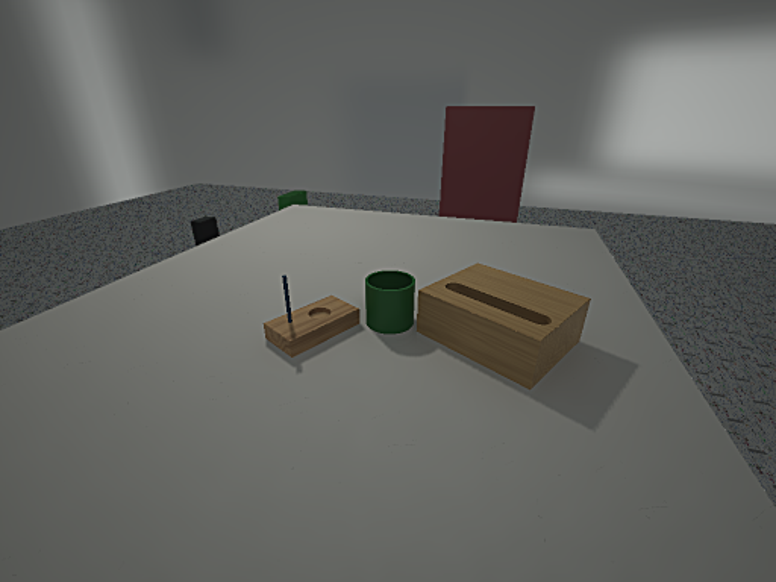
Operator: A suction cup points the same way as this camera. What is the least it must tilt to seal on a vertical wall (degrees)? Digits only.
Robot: 26
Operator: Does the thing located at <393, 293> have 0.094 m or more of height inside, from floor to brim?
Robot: No
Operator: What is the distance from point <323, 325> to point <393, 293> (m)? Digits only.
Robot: 0.079
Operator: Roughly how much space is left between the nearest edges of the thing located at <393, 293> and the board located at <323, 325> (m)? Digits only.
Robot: 0.007
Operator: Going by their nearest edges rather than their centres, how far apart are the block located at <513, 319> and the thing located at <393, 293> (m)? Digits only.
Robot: 0.009
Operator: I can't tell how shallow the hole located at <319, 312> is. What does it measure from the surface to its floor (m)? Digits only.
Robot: 0.006
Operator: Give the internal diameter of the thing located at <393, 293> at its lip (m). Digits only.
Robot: 0.049
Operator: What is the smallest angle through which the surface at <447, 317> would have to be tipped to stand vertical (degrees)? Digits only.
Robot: 0
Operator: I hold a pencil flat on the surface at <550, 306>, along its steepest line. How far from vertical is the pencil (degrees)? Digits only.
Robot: 90
